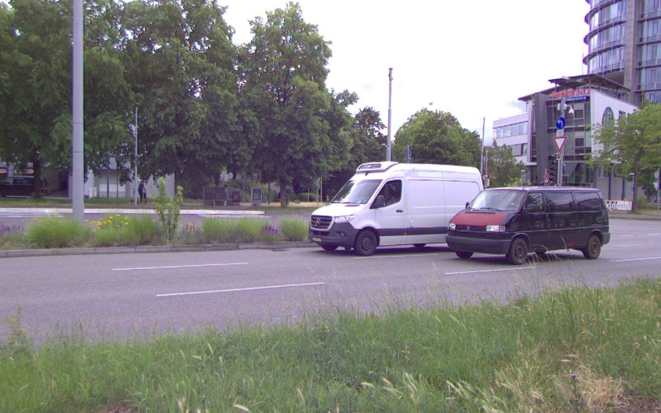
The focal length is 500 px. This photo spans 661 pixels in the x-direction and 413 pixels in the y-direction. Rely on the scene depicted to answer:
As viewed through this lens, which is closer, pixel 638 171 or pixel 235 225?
pixel 235 225

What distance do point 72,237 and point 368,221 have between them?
7981 mm

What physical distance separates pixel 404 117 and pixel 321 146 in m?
46.3

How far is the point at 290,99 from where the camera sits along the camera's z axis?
31820 millimetres

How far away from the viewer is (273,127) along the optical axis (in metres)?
33.3

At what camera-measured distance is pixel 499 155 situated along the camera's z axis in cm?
5907

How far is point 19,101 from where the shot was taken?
27.7 metres

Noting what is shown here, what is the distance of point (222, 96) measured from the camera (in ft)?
102

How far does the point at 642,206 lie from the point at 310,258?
5273cm

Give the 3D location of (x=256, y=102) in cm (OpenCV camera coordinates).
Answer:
(-509, -681, 3359)

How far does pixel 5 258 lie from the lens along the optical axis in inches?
407

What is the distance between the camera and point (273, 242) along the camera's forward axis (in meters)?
15.2

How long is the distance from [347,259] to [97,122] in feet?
72.7

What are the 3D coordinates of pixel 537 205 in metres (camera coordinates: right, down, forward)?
(5.25, -0.04, 13.27)

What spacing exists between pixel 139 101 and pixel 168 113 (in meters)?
2.00

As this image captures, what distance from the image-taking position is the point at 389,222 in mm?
14206

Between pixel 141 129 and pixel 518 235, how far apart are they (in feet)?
85.9

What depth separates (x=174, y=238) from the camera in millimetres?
13864

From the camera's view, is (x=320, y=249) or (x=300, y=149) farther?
(x=300, y=149)

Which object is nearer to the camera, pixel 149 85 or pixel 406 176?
pixel 406 176

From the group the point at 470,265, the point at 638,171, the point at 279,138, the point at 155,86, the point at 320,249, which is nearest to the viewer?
the point at 470,265

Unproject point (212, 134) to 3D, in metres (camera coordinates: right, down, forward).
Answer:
(-7.85, -4.64, 32.35)

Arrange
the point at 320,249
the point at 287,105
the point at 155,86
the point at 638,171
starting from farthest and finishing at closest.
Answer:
the point at 638,171
the point at 287,105
the point at 155,86
the point at 320,249
